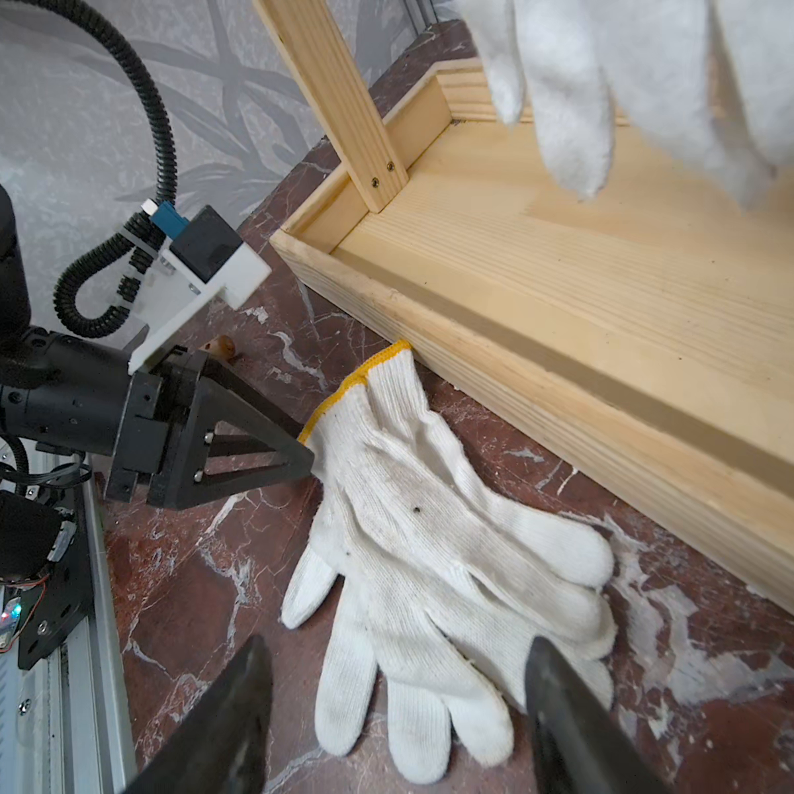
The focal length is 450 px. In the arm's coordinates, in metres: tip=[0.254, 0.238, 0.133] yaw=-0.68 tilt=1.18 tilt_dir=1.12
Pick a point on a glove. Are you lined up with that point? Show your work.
Glove: at (471, 572)
Spot straight below the gripper: (542, 713)
Error right in the picture ≈ -0.018 m
Error up in the picture ≈ 0.049 m
Picture right, in the arm's axes = (cos(yaw), sin(yaw)) = (cos(-0.68), sin(-0.68)) = (0.778, -0.629)
Picture up, in the arm's axes = (-sin(yaw), cos(yaw)) = (0.629, 0.778)
Move = error right × picture right + error up × picture up = -0.018 × (0.778, -0.629) + 0.049 × (0.629, 0.778) = (0.017, 0.049) m
Target = tip + move = (0.254, 0.238) + (0.017, 0.049) = (0.271, 0.287) m
Length of the move = √(0.017² + 0.049²) = 0.052 m
Lined up (within 0.02 m)? 0.052 ≥ 0.02, so no
